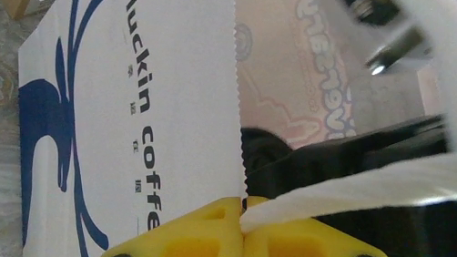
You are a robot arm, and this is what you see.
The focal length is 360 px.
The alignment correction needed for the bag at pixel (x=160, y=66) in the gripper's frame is 3.0 cm left and 2.1 cm up.
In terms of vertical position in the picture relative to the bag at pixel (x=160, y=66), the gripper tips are further down.
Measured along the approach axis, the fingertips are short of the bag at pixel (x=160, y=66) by 5.2 cm.
